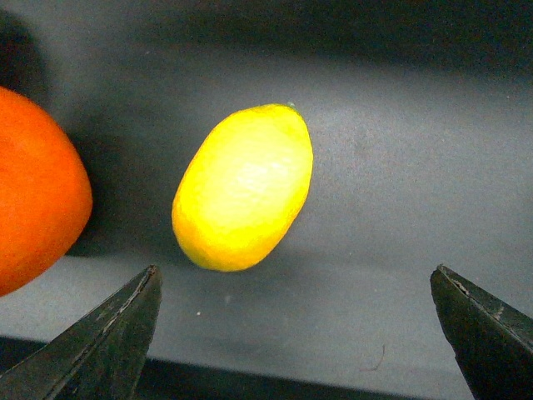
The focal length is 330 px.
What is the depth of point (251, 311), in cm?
17.9
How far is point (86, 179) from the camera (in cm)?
16.1
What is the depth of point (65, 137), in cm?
15.7
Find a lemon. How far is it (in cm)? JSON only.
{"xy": [243, 187], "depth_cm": 13.0}
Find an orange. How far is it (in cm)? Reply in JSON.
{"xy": [37, 196], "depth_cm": 13.3}
